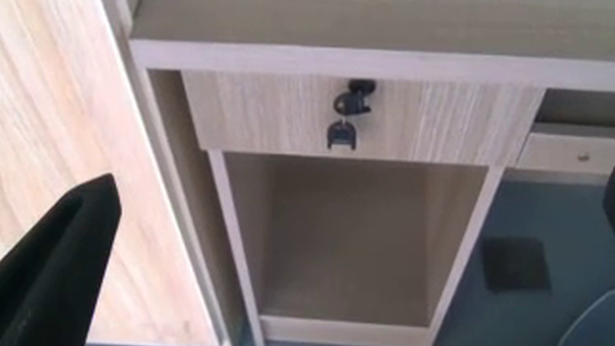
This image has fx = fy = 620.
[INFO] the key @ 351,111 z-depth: 51.3 centimeters.
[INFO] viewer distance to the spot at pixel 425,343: 100.6 centimeters.
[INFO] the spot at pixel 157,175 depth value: 62.1 centimeters.
